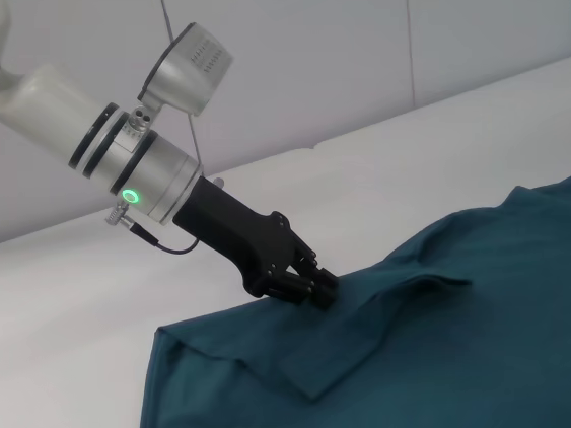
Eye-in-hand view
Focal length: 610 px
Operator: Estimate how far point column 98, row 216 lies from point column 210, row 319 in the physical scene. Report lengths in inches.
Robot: approx 14.0 in
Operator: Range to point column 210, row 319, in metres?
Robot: Somewhere near 0.533 m.
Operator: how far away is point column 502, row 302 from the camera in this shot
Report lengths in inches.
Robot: Roughly 19.4 in.
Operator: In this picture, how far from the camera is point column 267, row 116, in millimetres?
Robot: I'd estimate 891 mm.
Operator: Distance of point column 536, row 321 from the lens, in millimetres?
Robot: Looks like 461 mm.
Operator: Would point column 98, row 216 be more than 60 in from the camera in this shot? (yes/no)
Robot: No
